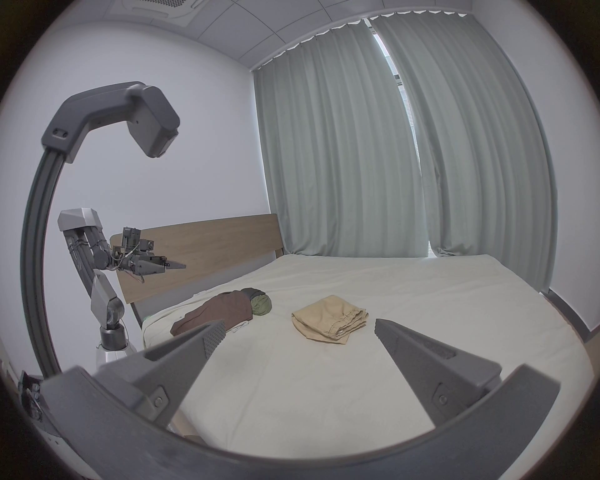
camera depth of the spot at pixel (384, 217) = 125.7cm.
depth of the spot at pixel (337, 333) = 49.0cm.
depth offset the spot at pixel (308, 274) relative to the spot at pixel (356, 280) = 20.1cm.
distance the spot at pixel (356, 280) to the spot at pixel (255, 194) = 128.6cm.
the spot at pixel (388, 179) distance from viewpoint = 116.1cm.
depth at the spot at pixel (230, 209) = 136.2cm.
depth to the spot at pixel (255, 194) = 163.2cm.
